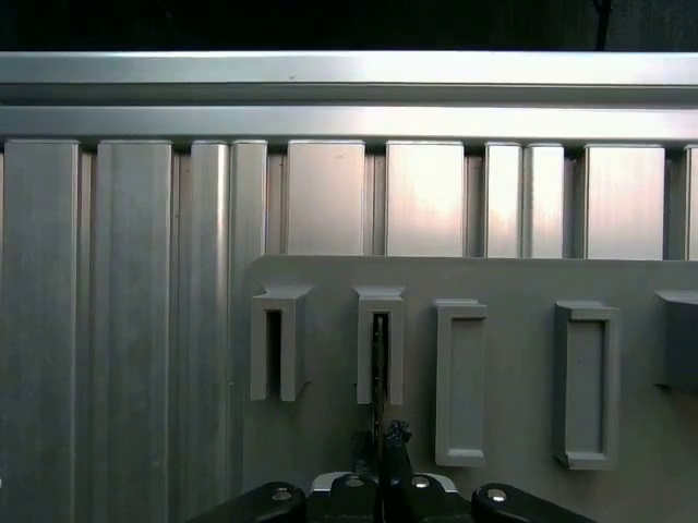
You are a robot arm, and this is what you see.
How far into the scene is the slotted grey block @ x=587, y=329, counting from the camera (centimetres)? A rough figure will do.
15 cm.
How long is it, the slotted grey block @ x=587, y=329 (centimetres)? A rough figure will do.
6 cm.
